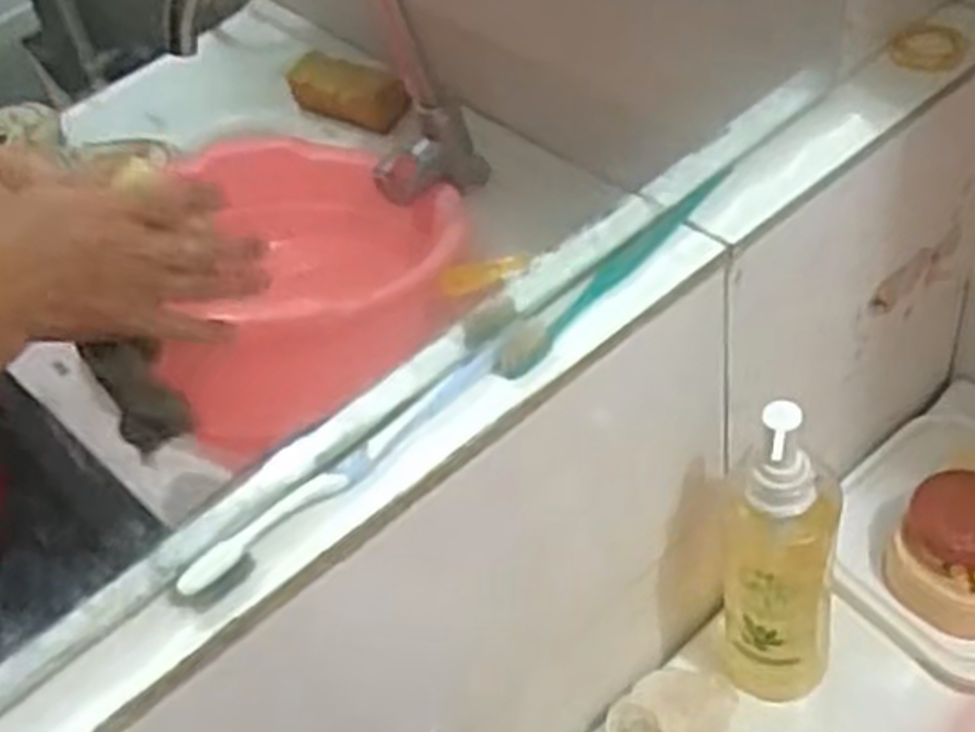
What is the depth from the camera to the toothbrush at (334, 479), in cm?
47.8
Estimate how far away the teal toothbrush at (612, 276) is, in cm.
55.7
